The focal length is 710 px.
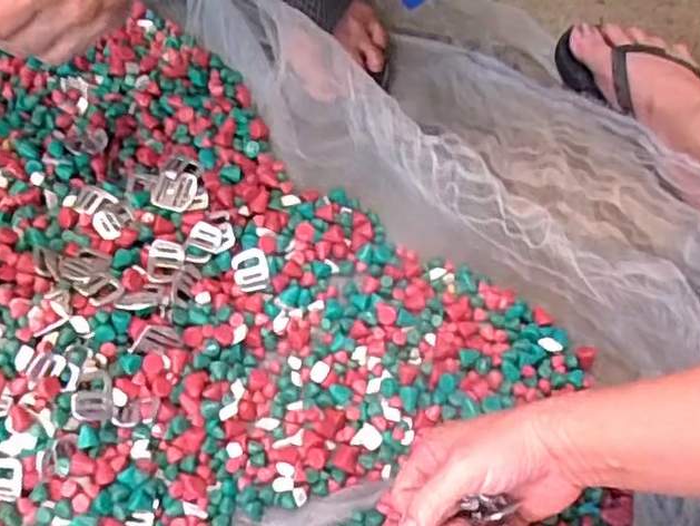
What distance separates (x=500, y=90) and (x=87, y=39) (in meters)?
0.35

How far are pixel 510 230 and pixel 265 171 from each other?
20.3 cm

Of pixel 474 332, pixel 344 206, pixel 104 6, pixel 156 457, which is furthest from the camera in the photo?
pixel 344 206

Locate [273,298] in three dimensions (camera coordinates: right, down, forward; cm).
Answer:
(-6.0, 2.7, 55.5)

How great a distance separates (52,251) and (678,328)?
44.6cm

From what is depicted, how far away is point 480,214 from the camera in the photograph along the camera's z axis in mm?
524

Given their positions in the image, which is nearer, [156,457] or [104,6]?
[104,6]

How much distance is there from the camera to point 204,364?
1.690 feet

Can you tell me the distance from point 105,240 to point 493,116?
33.9cm

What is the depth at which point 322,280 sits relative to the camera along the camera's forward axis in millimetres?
565

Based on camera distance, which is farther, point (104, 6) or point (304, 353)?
point (304, 353)

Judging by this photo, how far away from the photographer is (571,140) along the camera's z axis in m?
0.59

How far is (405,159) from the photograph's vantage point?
53.4 centimetres

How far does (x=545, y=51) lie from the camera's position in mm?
678

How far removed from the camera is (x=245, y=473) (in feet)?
1.60

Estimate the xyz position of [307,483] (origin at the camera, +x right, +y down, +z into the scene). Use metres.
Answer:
(-0.029, 0.151, 0.490)

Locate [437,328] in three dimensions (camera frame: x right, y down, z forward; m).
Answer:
(0.066, 0.049, 0.543)

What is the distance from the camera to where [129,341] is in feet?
1.65

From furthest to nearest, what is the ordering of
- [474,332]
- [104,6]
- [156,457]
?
[474,332]
[156,457]
[104,6]

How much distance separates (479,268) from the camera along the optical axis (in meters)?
0.59

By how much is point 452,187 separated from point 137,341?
0.825 ft

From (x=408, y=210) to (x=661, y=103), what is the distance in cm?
22.7
